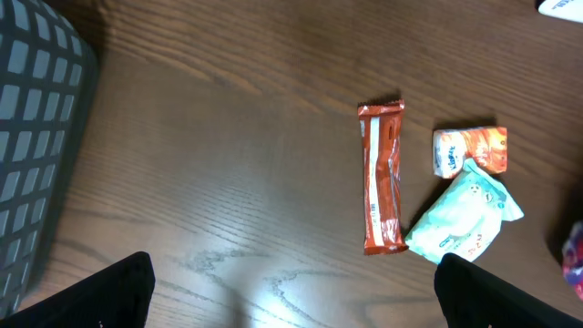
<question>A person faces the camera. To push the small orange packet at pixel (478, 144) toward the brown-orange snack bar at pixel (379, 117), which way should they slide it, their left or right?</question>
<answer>right</answer>
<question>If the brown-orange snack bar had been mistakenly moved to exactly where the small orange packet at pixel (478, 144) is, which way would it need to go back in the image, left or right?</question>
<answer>left</answer>
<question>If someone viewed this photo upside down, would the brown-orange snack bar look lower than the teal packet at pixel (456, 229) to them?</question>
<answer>yes</answer>
